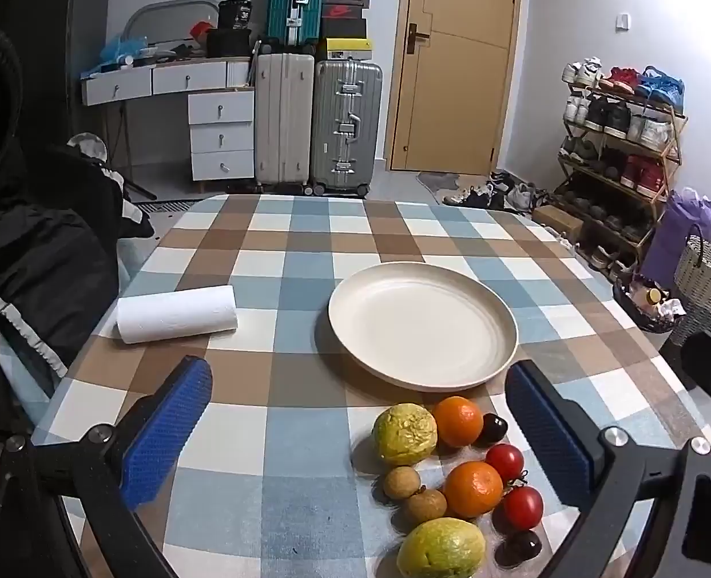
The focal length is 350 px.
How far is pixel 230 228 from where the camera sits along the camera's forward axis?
53.3 centimetres

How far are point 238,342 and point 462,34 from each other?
2503 mm

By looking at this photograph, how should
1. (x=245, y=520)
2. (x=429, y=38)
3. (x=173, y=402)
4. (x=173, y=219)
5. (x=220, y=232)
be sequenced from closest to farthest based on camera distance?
(x=173, y=402), (x=245, y=520), (x=220, y=232), (x=173, y=219), (x=429, y=38)

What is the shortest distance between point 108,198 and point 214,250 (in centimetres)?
40.3

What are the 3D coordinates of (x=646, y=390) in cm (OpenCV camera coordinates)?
(33.8, 12.8, 29.4)

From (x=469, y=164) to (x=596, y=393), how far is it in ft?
8.30

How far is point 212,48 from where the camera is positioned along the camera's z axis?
1372 mm

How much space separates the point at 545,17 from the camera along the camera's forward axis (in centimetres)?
163.8

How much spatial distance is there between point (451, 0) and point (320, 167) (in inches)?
60.03

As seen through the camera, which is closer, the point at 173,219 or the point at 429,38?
the point at 173,219

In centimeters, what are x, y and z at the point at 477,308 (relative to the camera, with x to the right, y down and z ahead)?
(14.5, 2.5, 40.2)

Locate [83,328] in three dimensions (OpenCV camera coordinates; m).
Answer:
(-0.469, 0.081, 0.475)

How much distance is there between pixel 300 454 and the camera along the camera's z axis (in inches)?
9.60

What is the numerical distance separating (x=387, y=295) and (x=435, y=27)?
228.5cm

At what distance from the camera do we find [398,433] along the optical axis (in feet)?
0.73

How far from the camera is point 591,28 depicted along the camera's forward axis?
1.31 meters

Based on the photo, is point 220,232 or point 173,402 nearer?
point 173,402

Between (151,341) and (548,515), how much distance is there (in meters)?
0.39

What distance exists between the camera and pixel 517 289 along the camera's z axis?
0.46 meters

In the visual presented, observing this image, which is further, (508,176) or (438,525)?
(508,176)

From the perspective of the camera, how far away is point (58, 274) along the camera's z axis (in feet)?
1.44

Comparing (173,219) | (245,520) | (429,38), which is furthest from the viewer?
(429,38)

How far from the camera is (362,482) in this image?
0.752 ft
